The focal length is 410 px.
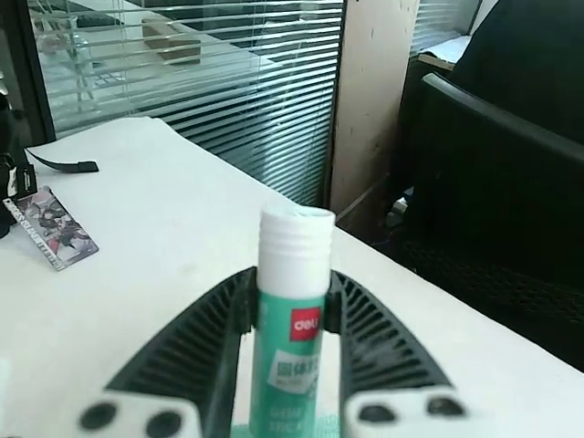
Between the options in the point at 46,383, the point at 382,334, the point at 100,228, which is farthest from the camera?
the point at 100,228

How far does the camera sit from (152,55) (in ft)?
2.484

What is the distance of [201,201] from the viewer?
576 millimetres

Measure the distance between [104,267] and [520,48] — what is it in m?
0.699

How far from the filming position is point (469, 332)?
47.8 cm

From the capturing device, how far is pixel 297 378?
0.426 feet

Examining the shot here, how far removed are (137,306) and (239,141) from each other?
0.689 meters

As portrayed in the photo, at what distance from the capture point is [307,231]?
126 mm

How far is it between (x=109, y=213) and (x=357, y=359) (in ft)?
1.633

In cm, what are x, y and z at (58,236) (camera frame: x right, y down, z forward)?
(-26.1, 1.9, 44.8)

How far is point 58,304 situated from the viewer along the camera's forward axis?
403 millimetres

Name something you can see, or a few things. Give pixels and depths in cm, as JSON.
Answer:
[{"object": "white-capped green glue stick", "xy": [292, 246], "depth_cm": 12.6}, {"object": "small picture card", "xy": [50, 228], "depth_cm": 44.8}, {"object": "black strap", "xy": [65, 165], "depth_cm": 55.2}]

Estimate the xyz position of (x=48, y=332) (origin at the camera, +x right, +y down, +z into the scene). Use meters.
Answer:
(-0.230, 0.104, 0.377)

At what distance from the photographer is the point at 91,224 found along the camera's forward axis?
49.7cm

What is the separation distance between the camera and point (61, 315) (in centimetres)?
39.4

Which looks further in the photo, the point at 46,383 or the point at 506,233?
the point at 506,233

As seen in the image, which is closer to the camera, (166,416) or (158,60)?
(166,416)

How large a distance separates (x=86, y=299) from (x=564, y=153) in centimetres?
61.7
